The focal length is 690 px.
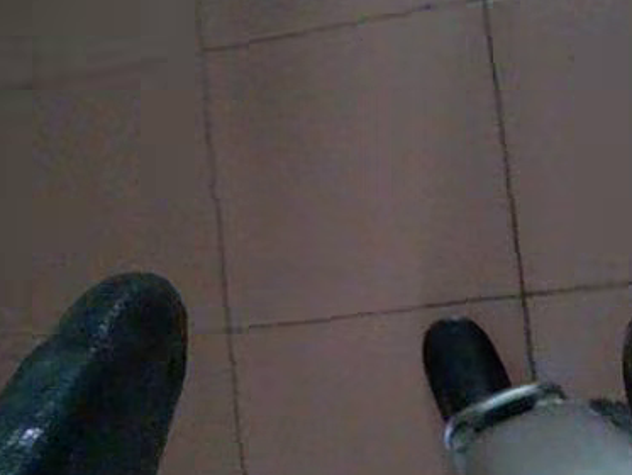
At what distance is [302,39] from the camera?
2.379 feet

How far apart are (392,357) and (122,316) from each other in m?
0.603

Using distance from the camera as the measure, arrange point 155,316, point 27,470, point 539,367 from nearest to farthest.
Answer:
point 27,470
point 155,316
point 539,367

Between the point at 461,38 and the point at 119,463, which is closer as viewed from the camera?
the point at 119,463

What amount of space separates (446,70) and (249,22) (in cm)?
21.3

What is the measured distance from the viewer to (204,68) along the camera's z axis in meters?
0.747

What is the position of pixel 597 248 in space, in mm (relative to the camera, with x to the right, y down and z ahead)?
(267, 11, 636)

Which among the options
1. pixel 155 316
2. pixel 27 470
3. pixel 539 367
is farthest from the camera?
pixel 539 367

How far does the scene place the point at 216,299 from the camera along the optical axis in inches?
28.31

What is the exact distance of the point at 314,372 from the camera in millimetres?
686

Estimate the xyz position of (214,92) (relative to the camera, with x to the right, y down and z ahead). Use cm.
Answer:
(-10.6, -15.1, 74.2)

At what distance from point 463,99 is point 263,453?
1.341 feet

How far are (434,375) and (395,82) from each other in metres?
0.295

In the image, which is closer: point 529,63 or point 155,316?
point 155,316

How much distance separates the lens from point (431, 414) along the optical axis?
65.4cm

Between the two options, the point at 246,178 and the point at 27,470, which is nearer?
the point at 27,470

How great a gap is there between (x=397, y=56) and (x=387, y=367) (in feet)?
1.021

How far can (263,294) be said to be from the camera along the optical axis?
70.8 cm

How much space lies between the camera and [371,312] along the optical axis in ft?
2.227

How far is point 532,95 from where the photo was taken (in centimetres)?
66.6

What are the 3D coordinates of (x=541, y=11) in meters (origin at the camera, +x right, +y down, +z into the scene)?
(0.221, -0.221, 0.673)

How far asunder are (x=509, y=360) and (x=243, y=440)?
0.280 meters

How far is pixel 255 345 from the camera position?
70.4 centimetres
